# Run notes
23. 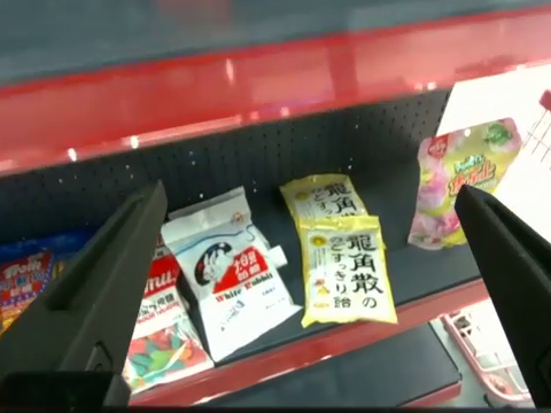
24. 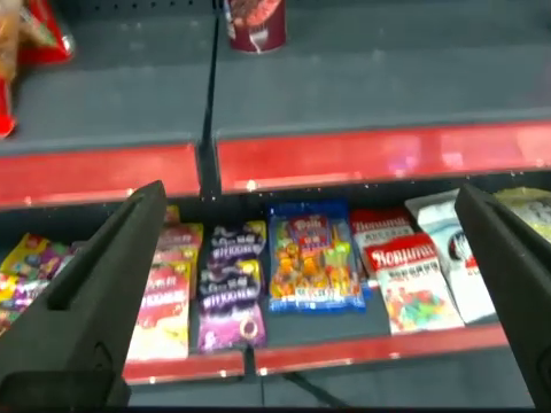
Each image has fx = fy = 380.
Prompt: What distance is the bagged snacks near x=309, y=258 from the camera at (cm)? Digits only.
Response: 68

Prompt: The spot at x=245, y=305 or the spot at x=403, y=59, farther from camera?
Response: spot at x=245, y=305

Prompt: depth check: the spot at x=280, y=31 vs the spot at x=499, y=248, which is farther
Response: spot at x=280, y=31

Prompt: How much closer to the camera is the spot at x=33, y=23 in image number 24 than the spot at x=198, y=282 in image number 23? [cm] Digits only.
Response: 12

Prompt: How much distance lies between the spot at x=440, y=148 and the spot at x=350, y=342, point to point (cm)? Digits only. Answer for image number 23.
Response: 30

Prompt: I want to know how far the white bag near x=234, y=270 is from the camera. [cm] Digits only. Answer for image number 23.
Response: 55

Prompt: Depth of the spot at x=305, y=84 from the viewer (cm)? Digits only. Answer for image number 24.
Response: 36

